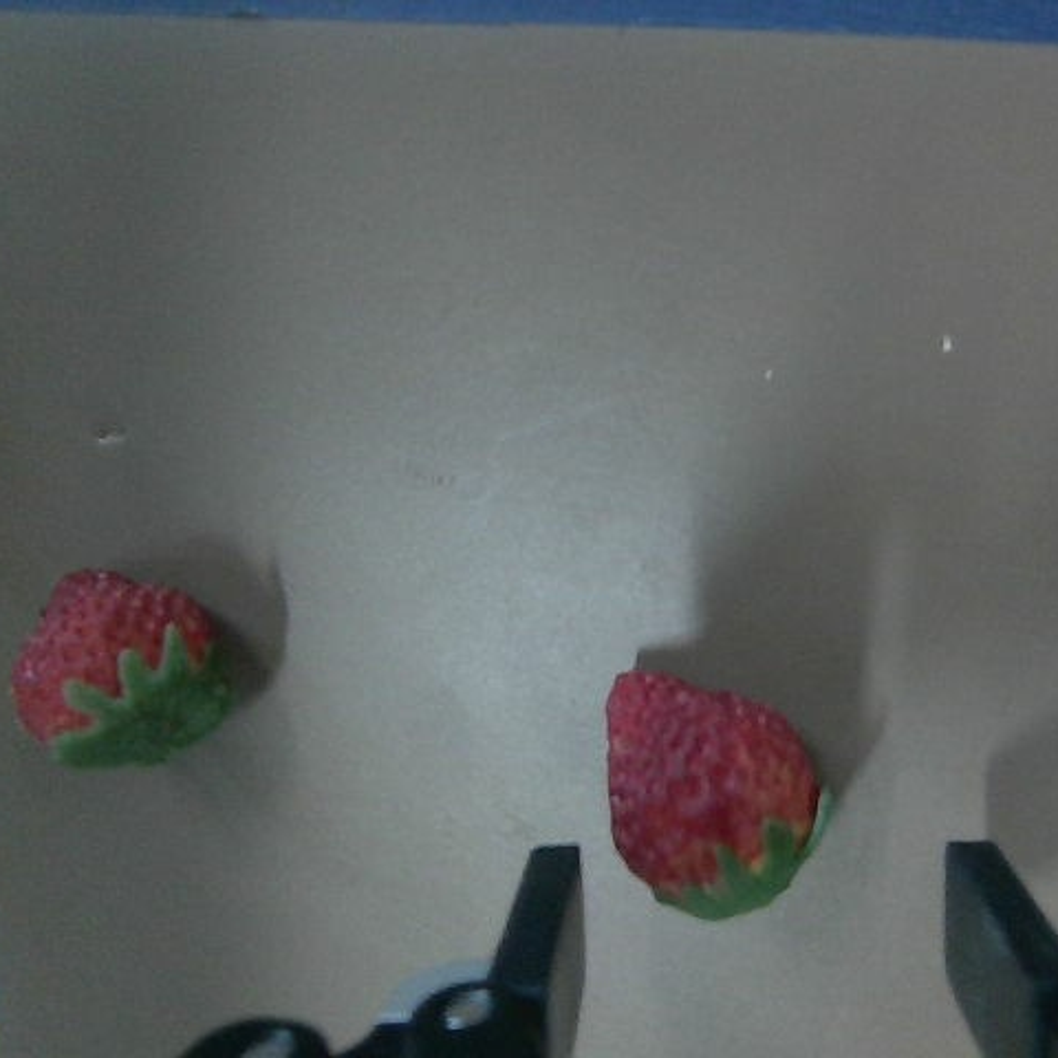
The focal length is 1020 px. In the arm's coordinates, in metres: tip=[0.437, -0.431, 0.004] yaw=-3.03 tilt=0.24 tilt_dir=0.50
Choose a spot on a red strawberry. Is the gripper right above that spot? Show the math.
Red strawberry: pixel (717, 803)
Spot straight below the gripper: (762, 900)
Error right in the picture ~ -0.005 m
Error up in the picture ~ 0.021 m
Picture right, in the arm's axes = (cos(yaw), sin(yaw)) = (cos(-3.03), sin(-3.03)) = (-0.994, -0.111)
Picture up, in the arm's axes = (-sin(yaw), cos(yaw)) = (0.111, -0.994)
Move = error right * picture right + error up * picture up = -0.005 * (-0.994, -0.111) + 0.021 * (0.111, -0.994) = (0.007, -0.020) m
Target = tip + move = (0.437, -0.431) + (0.007, -0.020) = (0.444, -0.451) m
Distance to move = sqrt(0.007**2 + (-0.020)**2) = 0.021 m
Lined up (within 0.02 m)? 0.021 >= 0.02, so no
